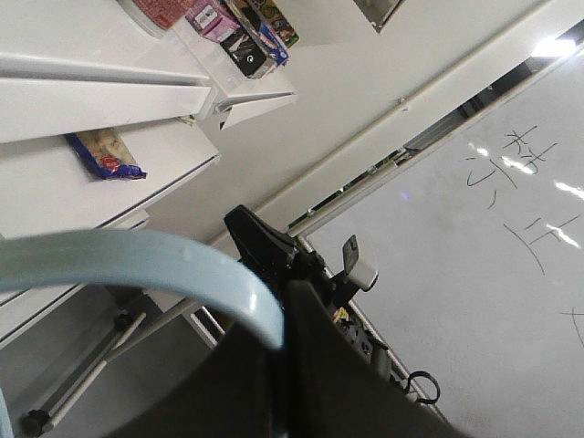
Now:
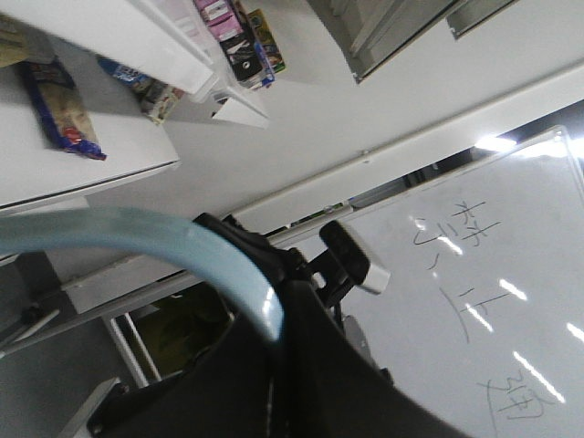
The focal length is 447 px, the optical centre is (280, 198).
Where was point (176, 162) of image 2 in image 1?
[217, 156]
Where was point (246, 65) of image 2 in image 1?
[250, 58]
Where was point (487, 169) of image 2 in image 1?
[534, 90]
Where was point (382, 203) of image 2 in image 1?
[426, 152]
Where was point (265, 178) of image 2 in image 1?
[304, 150]
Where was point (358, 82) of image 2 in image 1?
[378, 30]
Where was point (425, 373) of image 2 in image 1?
[505, 311]
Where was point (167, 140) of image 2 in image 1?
[202, 136]
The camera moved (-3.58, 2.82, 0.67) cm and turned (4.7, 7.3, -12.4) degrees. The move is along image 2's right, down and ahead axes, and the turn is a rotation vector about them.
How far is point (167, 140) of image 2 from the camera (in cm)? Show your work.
In image 1: (202, 136)
Lens distortion: small
Corrected for the turn = (202, 136) rotated by (-4.7, -7.3, 12.4) degrees = (155, 150)
Disparity in x = 155 − 167 = -12 px
Pixels from centre = 155 − 280 = -125 px
Depth = (focal length × move right − pixels from centre × move ahead) ÷ disparity = (447 × (-3.58) − (-125) × 0.67) ÷ (-12) = (-1600.26 − (-83.75)) ÷ (-12) = -1516.51 ÷ (-12) = 126.4 cm
